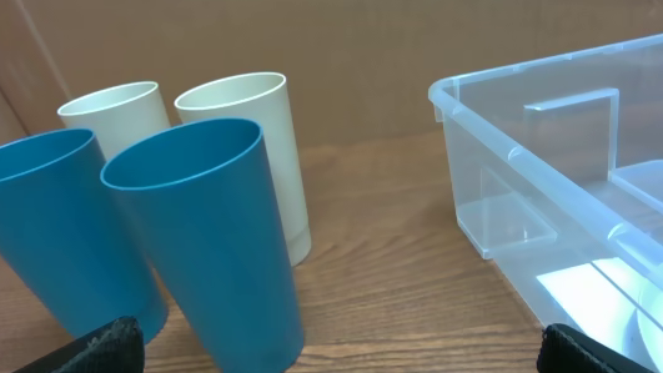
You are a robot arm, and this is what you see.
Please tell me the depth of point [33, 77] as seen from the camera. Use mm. approx. 613 mm
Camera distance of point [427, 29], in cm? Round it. approx. 54 cm
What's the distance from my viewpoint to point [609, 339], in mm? approx. 237 mm
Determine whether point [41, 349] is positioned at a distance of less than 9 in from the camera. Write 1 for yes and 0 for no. 0
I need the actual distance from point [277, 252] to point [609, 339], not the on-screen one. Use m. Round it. approx. 0.21 m
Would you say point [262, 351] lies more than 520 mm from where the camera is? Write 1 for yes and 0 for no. 0
